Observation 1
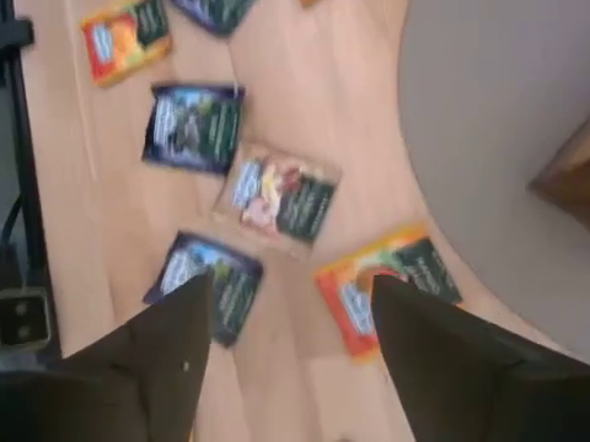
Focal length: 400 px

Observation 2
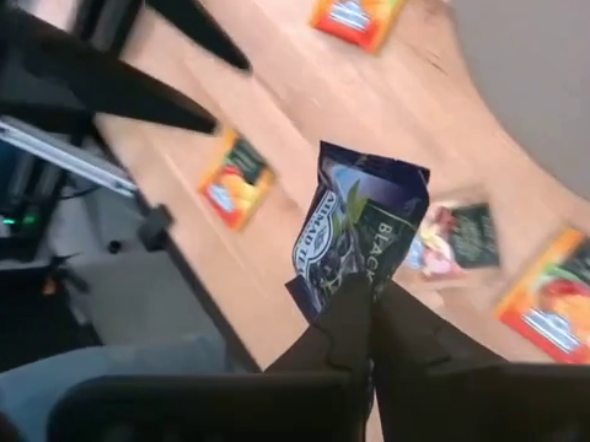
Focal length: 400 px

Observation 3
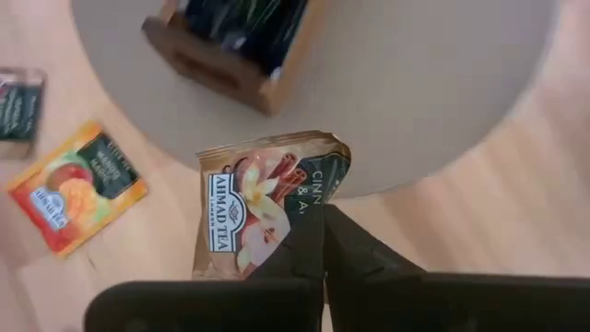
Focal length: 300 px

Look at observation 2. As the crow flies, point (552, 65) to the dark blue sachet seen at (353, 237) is 20 cm.
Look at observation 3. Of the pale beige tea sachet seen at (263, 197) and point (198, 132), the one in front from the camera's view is the pale beige tea sachet seen at (263, 197).
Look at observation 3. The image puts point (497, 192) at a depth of 21 cm.
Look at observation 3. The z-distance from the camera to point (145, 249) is 21 cm.
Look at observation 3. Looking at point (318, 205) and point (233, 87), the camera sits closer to point (318, 205).
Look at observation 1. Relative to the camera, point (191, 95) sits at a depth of 29 cm.
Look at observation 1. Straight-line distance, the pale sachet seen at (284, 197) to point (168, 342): 21 cm.
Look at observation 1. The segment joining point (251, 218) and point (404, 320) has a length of 20 cm.
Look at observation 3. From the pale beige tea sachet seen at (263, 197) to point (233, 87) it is 10 cm.
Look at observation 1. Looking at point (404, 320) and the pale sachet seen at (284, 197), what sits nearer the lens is point (404, 320).
